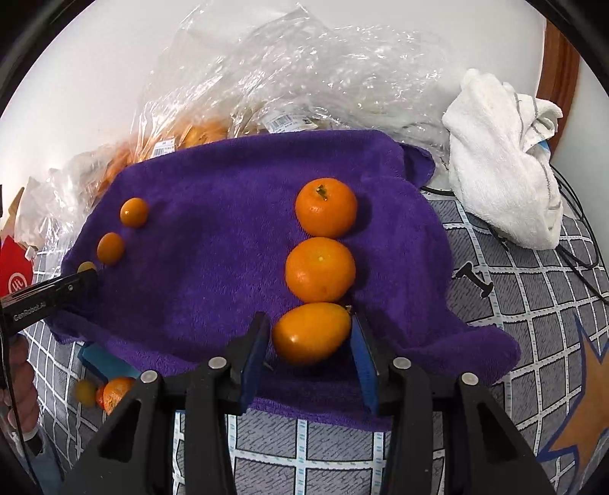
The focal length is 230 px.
For pixel (327, 190) and pixel (323, 455), which is farther from the camera? pixel (327, 190)
How far is pixel (418, 172) from where the picture was taken? 7 in
Relative to the camera, is pixel (222, 203) farther off than pixel (314, 451)? (Y/N) Y
Which is closer: pixel (300, 71), pixel (388, 204)? pixel (388, 204)
I'm wondering how far pixel (300, 71) is from pixel (388, 204). 8 in
